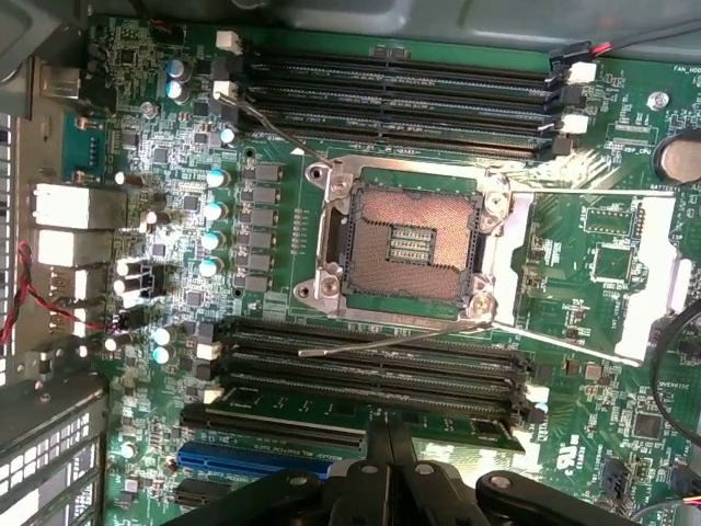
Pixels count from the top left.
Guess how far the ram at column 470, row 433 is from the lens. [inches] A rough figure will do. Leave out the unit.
7
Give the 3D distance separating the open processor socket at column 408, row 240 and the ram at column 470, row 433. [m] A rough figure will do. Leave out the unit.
0.09
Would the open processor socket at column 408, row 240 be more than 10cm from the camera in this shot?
yes
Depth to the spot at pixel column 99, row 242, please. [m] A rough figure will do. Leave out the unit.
0.20
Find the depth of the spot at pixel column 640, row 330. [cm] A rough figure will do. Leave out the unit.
15
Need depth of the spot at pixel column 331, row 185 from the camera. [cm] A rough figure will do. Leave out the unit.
20
